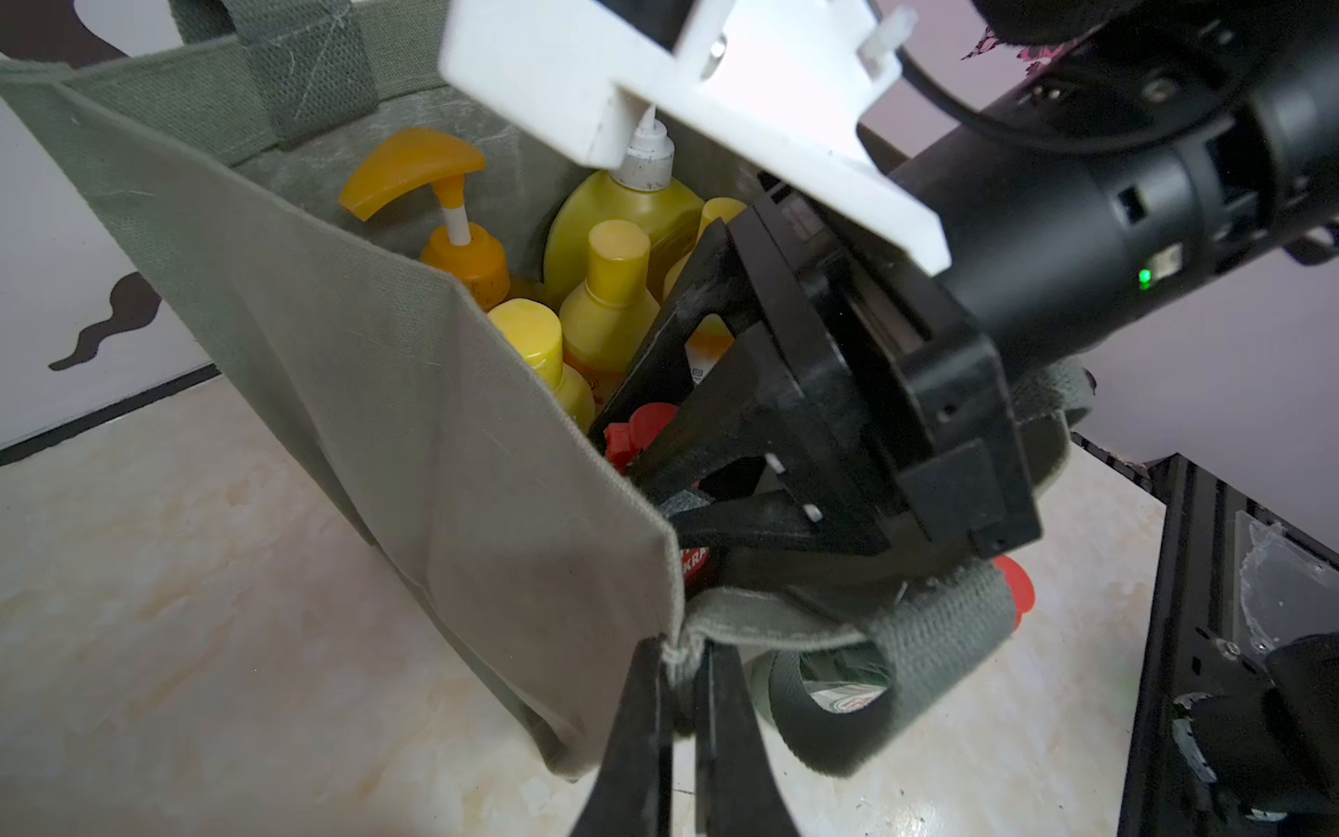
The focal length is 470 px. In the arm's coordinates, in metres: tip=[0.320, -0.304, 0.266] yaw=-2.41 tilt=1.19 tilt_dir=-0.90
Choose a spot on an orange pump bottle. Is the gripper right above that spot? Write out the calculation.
Orange pump bottle: at (463, 253)
Going straight down, the gripper lands at: (612, 781)
Offset right in the image ≈ -0.089 m
Offset up in the image ≈ 0.154 m
Image right, in the arm's axes = (cos(yaw), sin(yaw)) = (cos(-2.41), sin(-2.41)) = (-0.744, -0.668)
Image up, in the arm's axes = (-sin(yaw), cos(yaw)) = (0.668, -0.744)
Move = offset right × image right + offset up × image up = -0.089 × (-0.744, -0.668) + 0.154 × (0.668, -0.744) = (0.169, -0.055) m
Goal = tip + move = (0.320, -0.304) + (0.169, -0.055) = (0.489, -0.359) m
Distance to move = √(0.169² + (-0.055)²) = 0.178 m
Lined up (within 0.02 m)? 0.178 ≥ 0.02, so no
